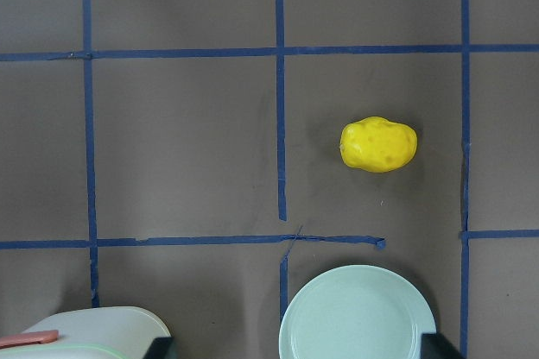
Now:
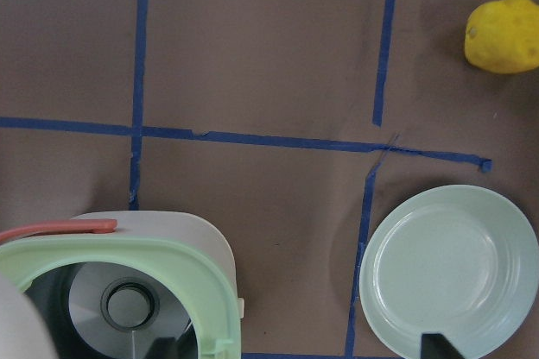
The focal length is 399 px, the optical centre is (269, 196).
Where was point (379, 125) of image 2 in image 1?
[285, 220]
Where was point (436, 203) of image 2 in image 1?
[338, 280]
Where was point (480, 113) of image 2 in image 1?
[368, 202]
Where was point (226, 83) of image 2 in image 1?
[159, 200]
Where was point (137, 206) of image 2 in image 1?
[98, 301]
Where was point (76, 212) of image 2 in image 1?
[51, 311]
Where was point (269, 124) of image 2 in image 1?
[195, 228]
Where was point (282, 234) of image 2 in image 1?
[216, 314]
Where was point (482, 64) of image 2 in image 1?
[357, 167]
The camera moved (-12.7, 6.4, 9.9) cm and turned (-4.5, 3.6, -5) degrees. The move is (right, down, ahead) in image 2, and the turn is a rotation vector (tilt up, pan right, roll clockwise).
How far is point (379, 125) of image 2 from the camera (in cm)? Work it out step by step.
In image 1: (285, 220)
Lens distortion: small
With the camera's turn undone = (285, 220) rotated by (4.5, -3.6, 5) degrees = (259, 189)
Disparity in x = 259 - 379 = -120 px
Pixels from centre = 259 - 269 = -10 px
Depth = (focal length * move right - pixels from centre * move ahead) / disparity = (399 * (-12.7) - (-10) * 9.9) / (-120) = (-5067.3 - (-99)) / (-120) = -4968.3 / (-120) = 41.4 cm
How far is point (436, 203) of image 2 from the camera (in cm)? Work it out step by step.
In image 1: (338, 280)
Lens distortion: small
With the camera's turn undone = (338, 280) rotated by (4.5, -3.6, 5) degrees = (306, 252)
Disparity in x = 306 - 436 = -130 px
Pixels from centre = 306 - 269 = 37 px
Depth = (focal length * move right - pixels from centre * move ahead) / disparity = (399 * (-12.7) - 37 * 9.9) / (-130) = (-5067.3 - 366.3) / (-130) = -5433.6 / (-130) = 41.8 cm
